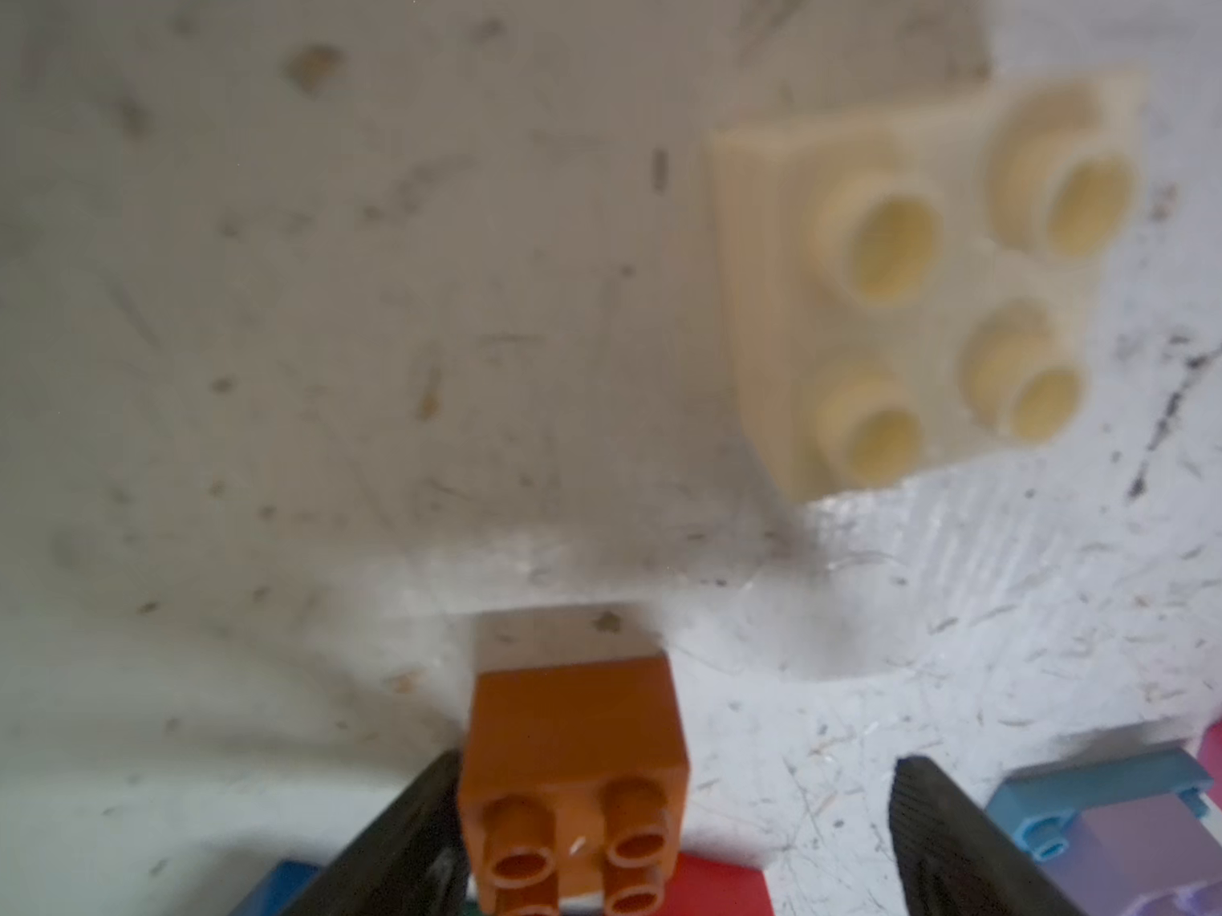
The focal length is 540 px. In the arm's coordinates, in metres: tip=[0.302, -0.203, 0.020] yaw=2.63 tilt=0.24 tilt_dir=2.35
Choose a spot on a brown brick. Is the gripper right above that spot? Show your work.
Brown brick: at (577, 792)
Where the gripper would land: (685, 784)
Offset right in the image: about -0.018 m
Offset up in the image: about 0.018 m
Image right, in the arm's axes = (cos(yaw), sin(yaw)) = (cos(2.63), sin(2.63)) = (-0.872, 0.490)
Image up, in the arm's axes = (-sin(yaw), cos(yaw)) = (-0.490, -0.872)
Move = offset right * image right + offset up * image up = -0.018 * (-0.872, 0.490) + 0.018 * (-0.490, -0.872) = (0.007, -0.025) m
Target = tip + move = (0.302, -0.203) + (0.007, -0.025) = (0.309, -0.228) m
Distance to move = sqrt(0.007^2 + (-0.025)^2) = 0.026 m
Lined up (within 0.02 m)? 0.026 >= 0.02, so no
